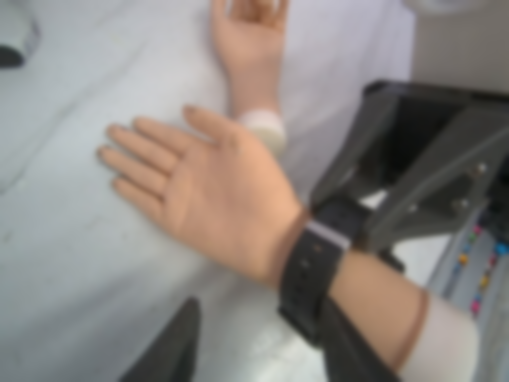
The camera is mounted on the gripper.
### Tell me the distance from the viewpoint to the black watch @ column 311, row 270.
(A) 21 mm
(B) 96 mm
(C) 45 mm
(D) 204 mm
(B)

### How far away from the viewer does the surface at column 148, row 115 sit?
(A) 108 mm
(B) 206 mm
(B)

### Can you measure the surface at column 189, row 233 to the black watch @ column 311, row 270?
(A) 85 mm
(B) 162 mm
(A)

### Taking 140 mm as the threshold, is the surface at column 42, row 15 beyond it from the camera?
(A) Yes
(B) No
(A)

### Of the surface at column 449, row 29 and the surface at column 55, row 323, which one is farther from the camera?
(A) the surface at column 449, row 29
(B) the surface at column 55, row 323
(B)

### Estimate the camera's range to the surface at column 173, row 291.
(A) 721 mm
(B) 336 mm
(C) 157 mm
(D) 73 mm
(C)

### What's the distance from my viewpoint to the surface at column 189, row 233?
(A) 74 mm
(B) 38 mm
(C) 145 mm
(C)

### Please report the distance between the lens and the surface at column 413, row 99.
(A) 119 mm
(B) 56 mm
(A)

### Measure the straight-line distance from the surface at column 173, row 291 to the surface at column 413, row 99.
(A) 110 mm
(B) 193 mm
(B)

